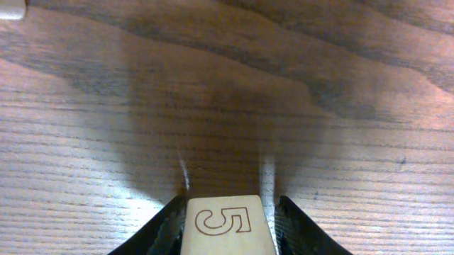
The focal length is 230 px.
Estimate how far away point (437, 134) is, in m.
0.09
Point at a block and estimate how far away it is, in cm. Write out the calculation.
Location: (225, 226)
Opposite edges: (185, 225), (267, 225)
Size in pixels = 267 - 185 = 82 px
Physical size: about 2.9 cm
Distance = focal length * physical size / size in pixels = 230 * 2.9 / 82 = 8.1 cm
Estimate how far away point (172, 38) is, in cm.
7.2
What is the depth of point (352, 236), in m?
0.11
